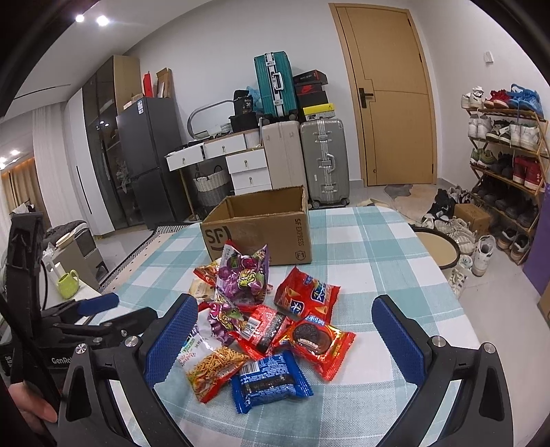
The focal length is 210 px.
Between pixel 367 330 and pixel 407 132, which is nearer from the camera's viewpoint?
pixel 367 330

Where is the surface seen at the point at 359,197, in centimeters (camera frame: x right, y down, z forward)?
(78.8, -41.9, 207.7)

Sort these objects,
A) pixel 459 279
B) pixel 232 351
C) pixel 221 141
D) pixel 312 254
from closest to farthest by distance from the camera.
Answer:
1. pixel 232 351
2. pixel 312 254
3. pixel 459 279
4. pixel 221 141

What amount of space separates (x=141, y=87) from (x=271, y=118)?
1.989 m

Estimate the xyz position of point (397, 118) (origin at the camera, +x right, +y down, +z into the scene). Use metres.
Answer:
(1.304, -1.382, 1.891)

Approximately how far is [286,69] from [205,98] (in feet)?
3.627

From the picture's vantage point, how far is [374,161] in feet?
7.162

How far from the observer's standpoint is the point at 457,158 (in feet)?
5.917

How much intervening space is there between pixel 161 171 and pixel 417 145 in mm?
3023

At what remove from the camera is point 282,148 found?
70.21 inches

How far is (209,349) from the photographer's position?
0.223 m

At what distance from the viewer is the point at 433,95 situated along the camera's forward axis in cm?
170.4

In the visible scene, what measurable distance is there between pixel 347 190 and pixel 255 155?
0.908 meters

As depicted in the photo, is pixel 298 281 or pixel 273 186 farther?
pixel 273 186

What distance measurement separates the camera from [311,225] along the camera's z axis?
1.915 feet

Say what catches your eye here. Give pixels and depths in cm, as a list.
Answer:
- white noodle bag (209, 364): 20.1 cm
- blue cookie packet (270, 380): 20.0 cm
- dark fridge (144, 158): 195.4 cm
- open brown SF cardboard box (261, 228): 41.2 cm
- round stool (438, 249): 66.1 cm
- purple grape candy bag (242, 275): 32.2 cm

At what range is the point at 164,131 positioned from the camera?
1.958m

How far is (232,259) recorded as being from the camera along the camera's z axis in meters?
0.353
